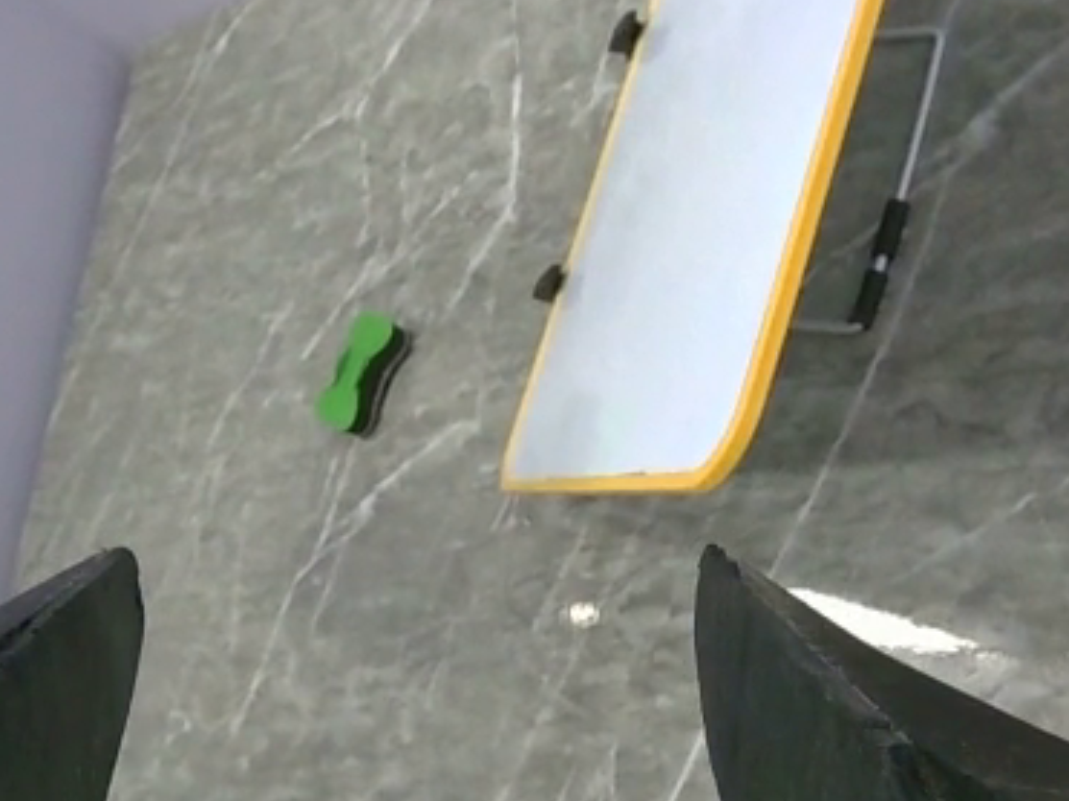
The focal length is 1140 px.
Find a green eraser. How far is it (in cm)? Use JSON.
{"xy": [350, 407], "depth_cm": 68.9}
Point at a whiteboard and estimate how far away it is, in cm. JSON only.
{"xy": [701, 214], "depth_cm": 40.1}
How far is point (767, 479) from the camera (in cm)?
51.8
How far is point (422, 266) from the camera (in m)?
0.707
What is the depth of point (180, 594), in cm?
77.2
